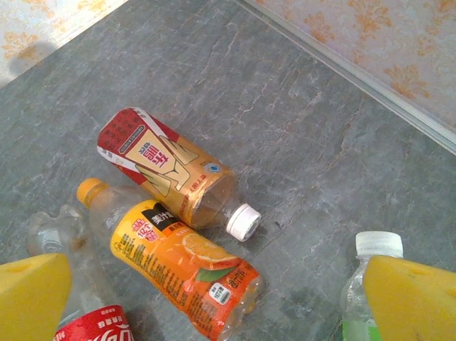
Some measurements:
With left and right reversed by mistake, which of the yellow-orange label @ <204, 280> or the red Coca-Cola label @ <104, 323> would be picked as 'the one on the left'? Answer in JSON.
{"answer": "the yellow-orange label"}
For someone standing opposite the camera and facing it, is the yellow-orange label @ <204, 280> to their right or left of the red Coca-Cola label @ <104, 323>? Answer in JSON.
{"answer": "left"}
